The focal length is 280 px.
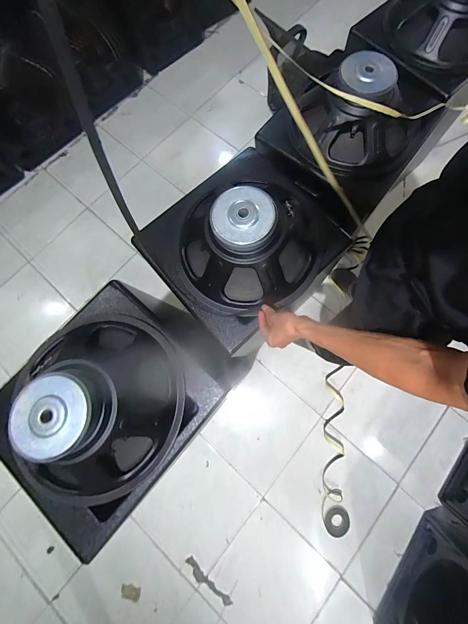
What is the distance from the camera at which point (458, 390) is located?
27.6cm

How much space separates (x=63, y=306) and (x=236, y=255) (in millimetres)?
1258

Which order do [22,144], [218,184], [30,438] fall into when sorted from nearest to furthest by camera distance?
1. [30,438]
2. [218,184]
3. [22,144]

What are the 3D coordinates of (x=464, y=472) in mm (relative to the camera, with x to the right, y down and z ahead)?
(912, 606, 1102)

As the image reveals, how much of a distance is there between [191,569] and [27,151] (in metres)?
1.994

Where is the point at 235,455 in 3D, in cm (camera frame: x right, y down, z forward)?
(3.0, 56.8, 127.5)

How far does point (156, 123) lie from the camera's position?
1476mm

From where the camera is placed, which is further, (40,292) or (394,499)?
(40,292)

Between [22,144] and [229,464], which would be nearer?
[229,464]

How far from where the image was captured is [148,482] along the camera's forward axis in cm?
65.8

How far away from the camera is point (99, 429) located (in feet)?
1.897

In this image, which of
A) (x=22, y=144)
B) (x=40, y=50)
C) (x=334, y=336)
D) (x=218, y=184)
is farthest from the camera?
(x=22, y=144)

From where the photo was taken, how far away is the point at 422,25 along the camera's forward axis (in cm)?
63.2

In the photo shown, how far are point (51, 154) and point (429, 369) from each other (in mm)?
1901

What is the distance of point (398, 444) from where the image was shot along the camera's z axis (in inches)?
47.72

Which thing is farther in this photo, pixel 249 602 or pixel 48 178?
pixel 48 178

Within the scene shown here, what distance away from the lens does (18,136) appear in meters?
1.382

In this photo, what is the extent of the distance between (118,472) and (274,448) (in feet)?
2.559

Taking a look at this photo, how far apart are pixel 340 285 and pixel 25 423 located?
1.156m

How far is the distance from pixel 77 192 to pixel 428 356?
1.719 meters

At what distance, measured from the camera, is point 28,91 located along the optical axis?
123.6 centimetres

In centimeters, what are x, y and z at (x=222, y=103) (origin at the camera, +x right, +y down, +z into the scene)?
(-5.4, -122.0, 149.3)

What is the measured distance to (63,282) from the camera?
4.954 feet
